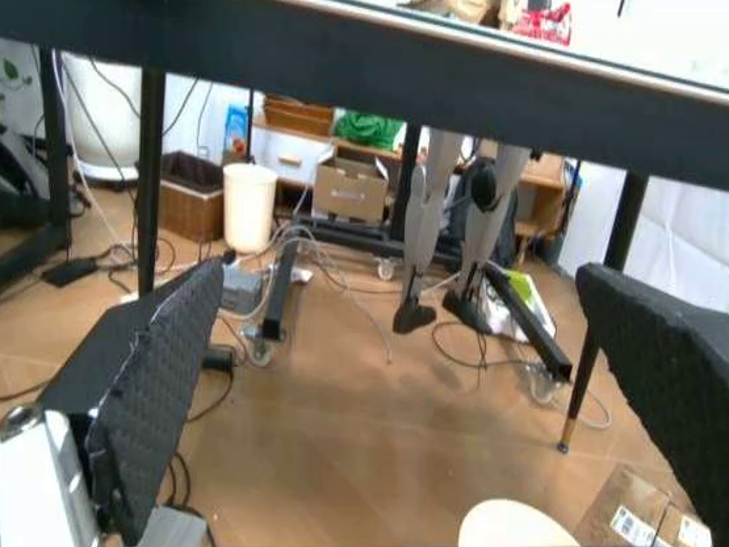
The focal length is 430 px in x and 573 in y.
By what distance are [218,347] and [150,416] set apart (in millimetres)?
1357

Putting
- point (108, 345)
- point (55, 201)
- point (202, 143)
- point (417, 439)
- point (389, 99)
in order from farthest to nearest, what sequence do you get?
point (202, 143) → point (55, 201) → point (417, 439) → point (389, 99) → point (108, 345)

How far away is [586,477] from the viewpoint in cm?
124.6

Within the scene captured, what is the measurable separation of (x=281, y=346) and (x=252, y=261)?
0.543 meters

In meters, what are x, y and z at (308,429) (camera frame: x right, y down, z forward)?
(-0.155, 0.322, 1.176)

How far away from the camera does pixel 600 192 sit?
218.1cm

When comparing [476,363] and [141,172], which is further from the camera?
[476,363]

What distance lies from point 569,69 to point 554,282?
8.131ft

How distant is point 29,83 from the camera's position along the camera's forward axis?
7.377 ft

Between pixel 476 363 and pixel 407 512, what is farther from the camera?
pixel 476 363

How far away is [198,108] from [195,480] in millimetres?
1985

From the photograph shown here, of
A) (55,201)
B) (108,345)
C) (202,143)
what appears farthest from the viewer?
(202,143)

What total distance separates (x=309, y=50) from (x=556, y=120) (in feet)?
0.506

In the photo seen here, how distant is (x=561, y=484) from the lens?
1206 mm

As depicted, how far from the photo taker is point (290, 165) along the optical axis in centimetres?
234.2

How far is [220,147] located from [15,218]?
109.4 centimetres

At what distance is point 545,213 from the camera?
8.460ft

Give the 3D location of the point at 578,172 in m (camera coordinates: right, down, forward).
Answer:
(1.203, -0.423, 2.396)

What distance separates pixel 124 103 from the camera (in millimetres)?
2154

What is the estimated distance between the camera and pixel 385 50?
0.243m

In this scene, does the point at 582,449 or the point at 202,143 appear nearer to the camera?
the point at 582,449

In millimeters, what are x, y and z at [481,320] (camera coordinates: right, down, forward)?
(381, 114, 1394)

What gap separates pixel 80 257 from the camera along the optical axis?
1614 mm
